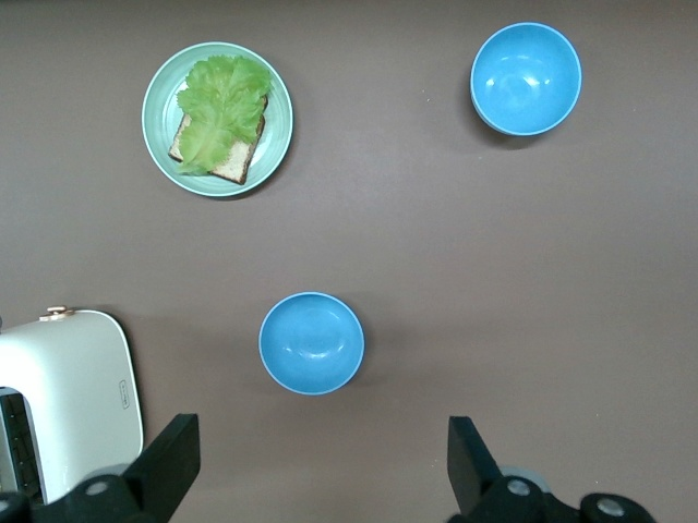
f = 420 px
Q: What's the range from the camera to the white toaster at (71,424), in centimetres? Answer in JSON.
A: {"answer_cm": 46.1}
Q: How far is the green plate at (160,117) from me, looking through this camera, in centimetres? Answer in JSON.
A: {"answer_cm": 55.9}
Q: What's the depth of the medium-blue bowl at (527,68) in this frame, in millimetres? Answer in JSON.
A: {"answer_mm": 547}
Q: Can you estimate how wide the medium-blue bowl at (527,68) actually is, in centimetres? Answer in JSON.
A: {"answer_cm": 13.2}
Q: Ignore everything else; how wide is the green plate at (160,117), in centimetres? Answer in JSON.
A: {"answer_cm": 19.8}
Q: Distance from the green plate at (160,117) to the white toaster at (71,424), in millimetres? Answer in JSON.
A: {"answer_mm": 390}
